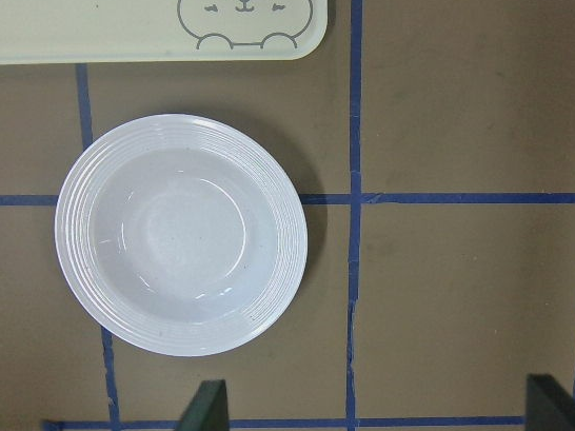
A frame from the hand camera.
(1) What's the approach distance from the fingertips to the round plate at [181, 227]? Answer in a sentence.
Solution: The remaining forward travel before the fingers are even with the round plate at [181, 227] is 302 mm.
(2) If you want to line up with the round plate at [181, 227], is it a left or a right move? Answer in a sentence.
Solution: From the hand's current position, the round plate at [181, 227] is to the left.
